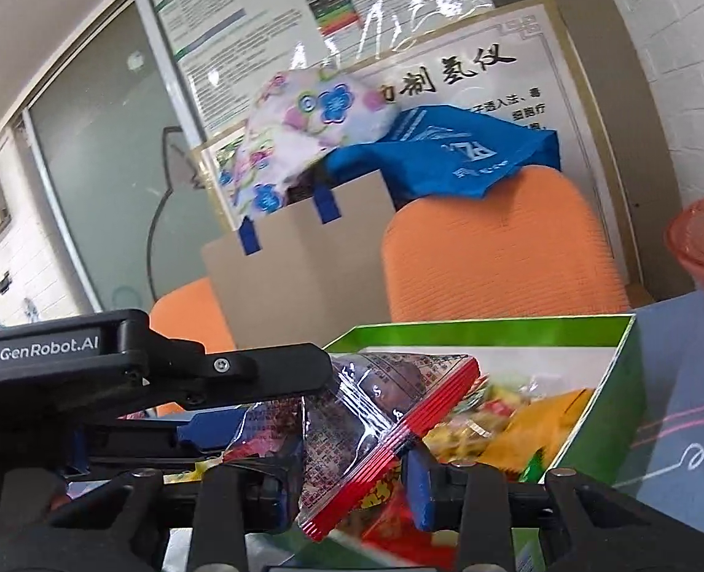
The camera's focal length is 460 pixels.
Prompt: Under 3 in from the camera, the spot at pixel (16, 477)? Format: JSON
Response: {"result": false}

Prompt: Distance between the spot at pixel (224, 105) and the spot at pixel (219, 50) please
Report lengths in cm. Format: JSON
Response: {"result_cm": 15.0}

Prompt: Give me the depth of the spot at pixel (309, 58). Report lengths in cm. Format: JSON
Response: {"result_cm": 95.8}

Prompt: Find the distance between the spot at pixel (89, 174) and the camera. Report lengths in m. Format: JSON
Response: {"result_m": 1.294}

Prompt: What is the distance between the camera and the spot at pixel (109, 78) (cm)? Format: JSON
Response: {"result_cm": 115.4}

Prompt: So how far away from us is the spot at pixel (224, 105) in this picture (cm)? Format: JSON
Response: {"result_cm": 105.3}

